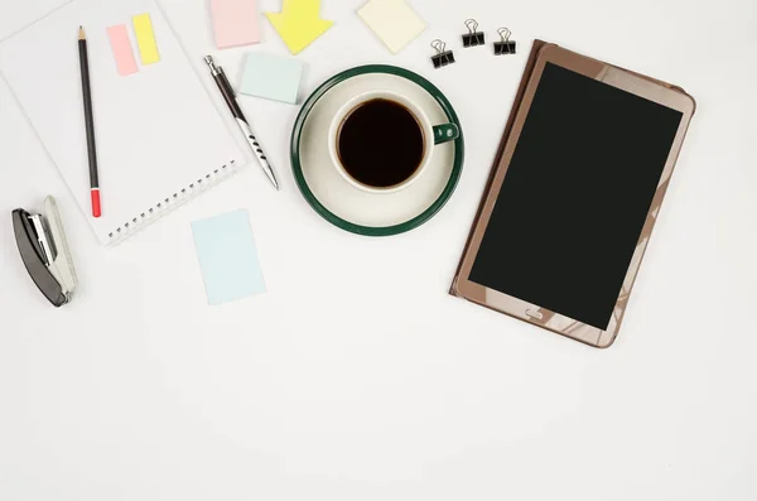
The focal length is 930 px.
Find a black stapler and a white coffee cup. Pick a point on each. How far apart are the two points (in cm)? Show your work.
Black stapler: pixel (46, 251), depth ≈ 85.4 cm
White coffee cup: pixel (419, 115), depth ≈ 78.9 cm
Gap across the image ≈ 35.9 cm
Depth gap = 85.4 − 78.9 = 6.5 cm
Total distance = √(gap across the image² + depth gap²) = √(35.9² + 6.5²) = 36.5 cm
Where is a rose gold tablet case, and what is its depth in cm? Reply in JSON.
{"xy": [501, 169], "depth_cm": 85.7}
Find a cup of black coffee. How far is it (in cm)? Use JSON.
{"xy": [384, 141], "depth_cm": 81.7}
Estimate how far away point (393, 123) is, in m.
0.813
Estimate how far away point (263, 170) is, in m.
0.860
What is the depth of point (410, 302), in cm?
87.1
